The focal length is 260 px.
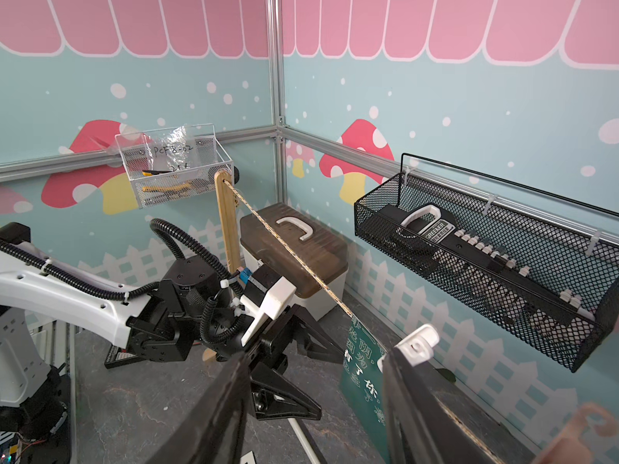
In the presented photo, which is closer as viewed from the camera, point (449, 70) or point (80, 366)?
point (449, 70)

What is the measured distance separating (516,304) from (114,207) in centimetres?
93.1

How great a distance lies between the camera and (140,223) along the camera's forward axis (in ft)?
2.59

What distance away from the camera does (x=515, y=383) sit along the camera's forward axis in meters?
0.56

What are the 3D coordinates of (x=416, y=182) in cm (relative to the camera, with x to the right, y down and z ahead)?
(22.9, -10.0, 55.3)

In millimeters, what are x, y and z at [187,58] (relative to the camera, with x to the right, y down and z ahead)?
(-331, -439, 693)

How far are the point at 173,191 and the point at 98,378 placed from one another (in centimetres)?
45.1

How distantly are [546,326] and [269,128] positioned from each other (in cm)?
85.6

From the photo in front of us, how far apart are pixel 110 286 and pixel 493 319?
533 millimetres

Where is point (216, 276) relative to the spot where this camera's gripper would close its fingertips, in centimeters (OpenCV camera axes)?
(-12.1, 0.2, 22.8)

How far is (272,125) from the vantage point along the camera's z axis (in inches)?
36.25

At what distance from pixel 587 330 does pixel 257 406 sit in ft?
1.34

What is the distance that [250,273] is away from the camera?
33.9 cm

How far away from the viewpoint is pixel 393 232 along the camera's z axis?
46.8 cm

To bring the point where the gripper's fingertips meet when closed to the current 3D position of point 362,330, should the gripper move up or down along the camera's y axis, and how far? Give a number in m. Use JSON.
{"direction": "down", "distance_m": 0.030}

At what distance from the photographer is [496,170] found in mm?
469

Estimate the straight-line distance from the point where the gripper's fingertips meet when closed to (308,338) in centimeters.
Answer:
26.8

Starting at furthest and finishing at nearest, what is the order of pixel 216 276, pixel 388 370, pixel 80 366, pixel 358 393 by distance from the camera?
pixel 80 366 → pixel 216 276 → pixel 358 393 → pixel 388 370

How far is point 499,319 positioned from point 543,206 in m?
0.20

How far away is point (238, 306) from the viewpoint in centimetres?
33.6

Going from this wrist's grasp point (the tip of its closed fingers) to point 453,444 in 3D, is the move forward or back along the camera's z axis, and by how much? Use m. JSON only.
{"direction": "back", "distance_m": 0.036}

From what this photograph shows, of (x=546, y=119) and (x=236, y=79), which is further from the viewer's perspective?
(x=236, y=79)

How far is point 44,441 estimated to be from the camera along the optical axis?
0.52 meters

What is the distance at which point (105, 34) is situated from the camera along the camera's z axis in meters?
0.58

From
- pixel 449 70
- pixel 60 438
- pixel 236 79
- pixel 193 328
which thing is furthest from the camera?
pixel 236 79

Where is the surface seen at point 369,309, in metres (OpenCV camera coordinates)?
(0.186, 0.225, 0.815)

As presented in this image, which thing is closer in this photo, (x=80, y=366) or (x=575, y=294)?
(x=575, y=294)
